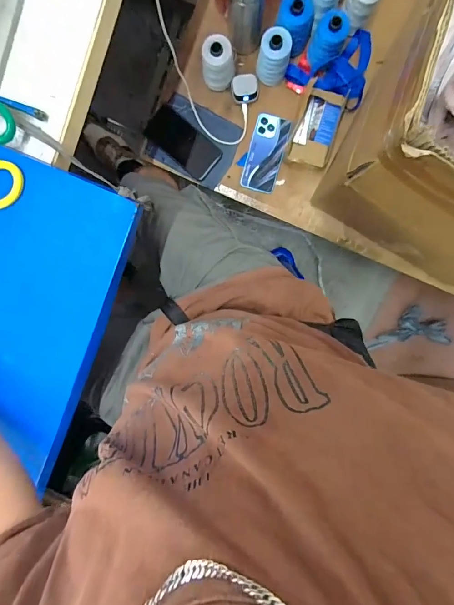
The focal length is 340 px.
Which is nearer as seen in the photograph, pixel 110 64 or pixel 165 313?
pixel 165 313

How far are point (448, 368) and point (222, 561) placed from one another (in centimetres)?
137.4

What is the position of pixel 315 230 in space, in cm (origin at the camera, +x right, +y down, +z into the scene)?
(21.0, -17.4, 80.9)

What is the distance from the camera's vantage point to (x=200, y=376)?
1.084 ft

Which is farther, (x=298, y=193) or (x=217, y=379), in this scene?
(x=298, y=193)

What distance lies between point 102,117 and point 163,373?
3.013 feet

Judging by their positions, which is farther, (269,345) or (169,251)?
(169,251)

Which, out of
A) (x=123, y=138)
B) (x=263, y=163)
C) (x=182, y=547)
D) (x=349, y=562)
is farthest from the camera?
(x=123, y=138)

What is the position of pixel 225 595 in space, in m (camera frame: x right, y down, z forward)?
(-0.001, 0.129, 0.158)

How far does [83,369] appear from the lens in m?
0.453

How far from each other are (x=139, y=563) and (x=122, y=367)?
1.345ft

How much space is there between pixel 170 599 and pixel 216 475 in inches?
2.79

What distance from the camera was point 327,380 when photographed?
0.258 metres

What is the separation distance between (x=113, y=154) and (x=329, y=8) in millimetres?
629

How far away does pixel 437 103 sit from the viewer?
0.411 meters

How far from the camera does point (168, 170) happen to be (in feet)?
2.493

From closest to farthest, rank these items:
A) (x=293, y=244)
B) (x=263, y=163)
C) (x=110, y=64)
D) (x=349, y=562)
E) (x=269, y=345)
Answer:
(x=349, y=562) < (x=269, y=345) < (x=263, y=163) < (x=110, y=64) < (x=293, y=244)

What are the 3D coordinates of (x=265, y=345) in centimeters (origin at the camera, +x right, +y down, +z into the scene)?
(3.5, 3.8, 31.4)

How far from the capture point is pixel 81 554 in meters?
0.240

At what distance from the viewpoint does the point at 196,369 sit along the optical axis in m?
0.343

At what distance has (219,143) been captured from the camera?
77.0 cm

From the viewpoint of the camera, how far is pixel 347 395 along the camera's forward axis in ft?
0.799

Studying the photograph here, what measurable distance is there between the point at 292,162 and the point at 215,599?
76.5cm
